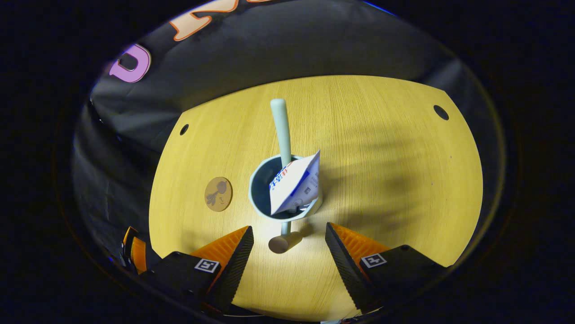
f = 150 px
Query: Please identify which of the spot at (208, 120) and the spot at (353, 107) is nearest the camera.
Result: The nearer one is the spot at (353, 107).
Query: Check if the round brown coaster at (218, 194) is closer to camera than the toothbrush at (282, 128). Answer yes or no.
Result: No.
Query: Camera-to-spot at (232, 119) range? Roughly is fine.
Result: Somewhere near 0.36 meters.
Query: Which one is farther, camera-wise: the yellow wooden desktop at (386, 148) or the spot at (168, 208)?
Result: Farther: the spot at (168, 208)
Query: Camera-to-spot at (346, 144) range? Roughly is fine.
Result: That's 0.24 meters.
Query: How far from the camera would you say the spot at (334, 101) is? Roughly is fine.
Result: It's about 0.29 meters away.
